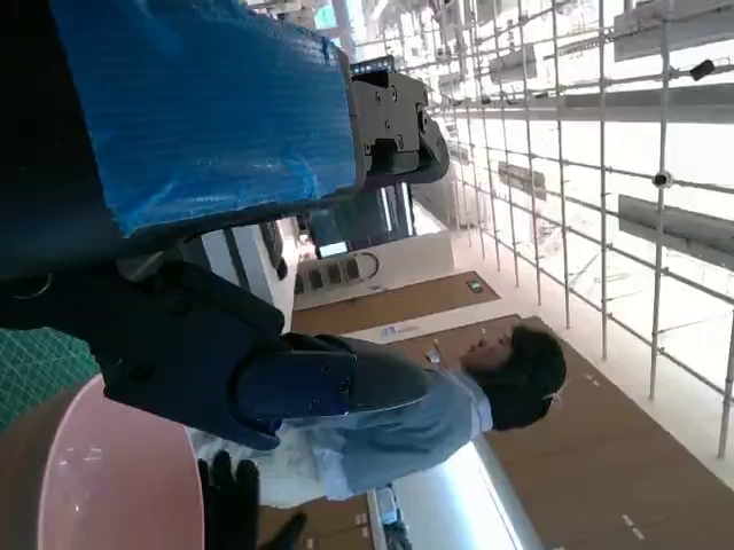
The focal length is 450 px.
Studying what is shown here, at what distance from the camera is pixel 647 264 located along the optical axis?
2.968m

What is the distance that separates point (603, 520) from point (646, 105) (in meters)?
2.336

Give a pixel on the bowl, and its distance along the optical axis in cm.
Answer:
(93, 482), 30.2 cm

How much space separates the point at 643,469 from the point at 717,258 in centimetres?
125.6

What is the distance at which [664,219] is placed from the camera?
278.2 centimetres

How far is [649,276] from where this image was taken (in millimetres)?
3003

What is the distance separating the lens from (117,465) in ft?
1.032

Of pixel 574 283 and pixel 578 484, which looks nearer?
pixel 578 484

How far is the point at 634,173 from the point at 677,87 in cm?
53.7

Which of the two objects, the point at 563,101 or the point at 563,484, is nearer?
the point at 563,484

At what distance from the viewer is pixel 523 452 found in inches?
91.94

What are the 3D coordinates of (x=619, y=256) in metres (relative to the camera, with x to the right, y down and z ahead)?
(1.846, -0.159, 3.244)

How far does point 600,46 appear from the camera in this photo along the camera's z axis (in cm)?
293.5

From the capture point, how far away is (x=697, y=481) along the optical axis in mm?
2061

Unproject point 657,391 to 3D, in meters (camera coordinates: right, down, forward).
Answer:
(1.906, 0.741, 2.908)

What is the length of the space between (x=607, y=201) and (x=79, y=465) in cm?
357.8

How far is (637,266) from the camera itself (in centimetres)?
310.2
